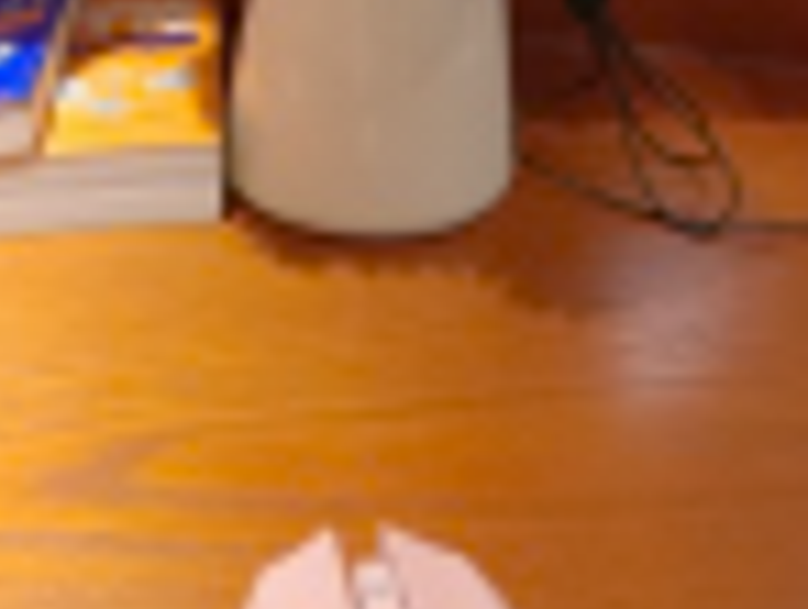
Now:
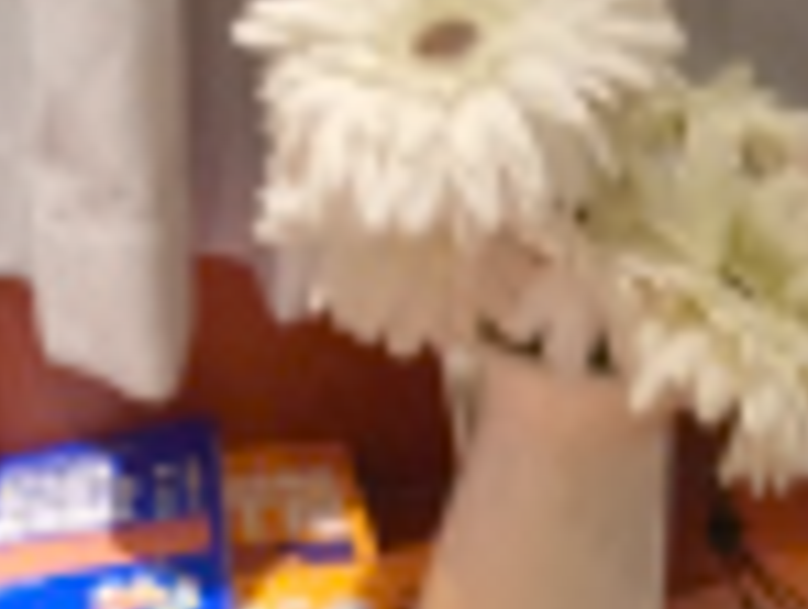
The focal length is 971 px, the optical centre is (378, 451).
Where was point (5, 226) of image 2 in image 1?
out of view
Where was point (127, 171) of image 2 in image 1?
out of view
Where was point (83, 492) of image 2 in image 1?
out of view
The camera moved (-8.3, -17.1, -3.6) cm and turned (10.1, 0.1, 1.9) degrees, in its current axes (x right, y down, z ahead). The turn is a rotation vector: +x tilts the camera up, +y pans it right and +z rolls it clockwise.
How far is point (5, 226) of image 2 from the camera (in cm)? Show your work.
In image 1: out of view, so can't triangulate
Depth by eye ≈ 46.0 cm
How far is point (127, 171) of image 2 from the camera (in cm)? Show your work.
In image 1: out of view, so can't triangulate
Depth by eye ≈ 31.7 cm
